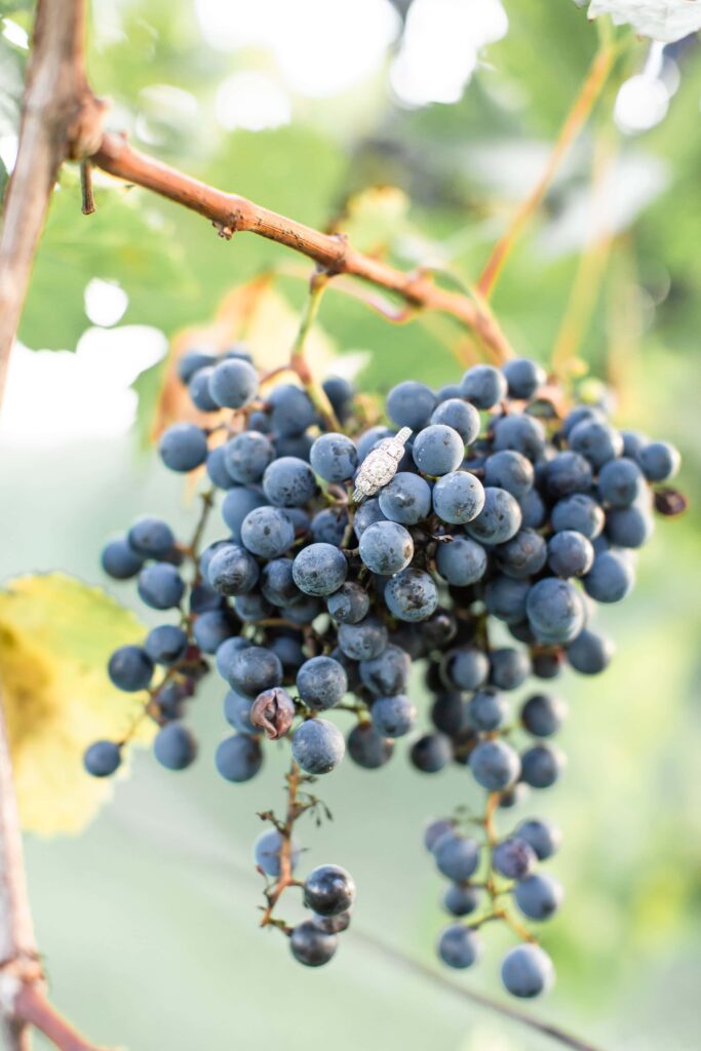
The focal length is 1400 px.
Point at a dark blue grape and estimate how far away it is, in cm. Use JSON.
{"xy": [555, 610], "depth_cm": 34.8}
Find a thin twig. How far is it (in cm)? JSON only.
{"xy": [297, 238], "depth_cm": 32.2}
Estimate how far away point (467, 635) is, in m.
0.376
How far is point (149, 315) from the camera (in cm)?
50.4
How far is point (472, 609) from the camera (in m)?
0.376
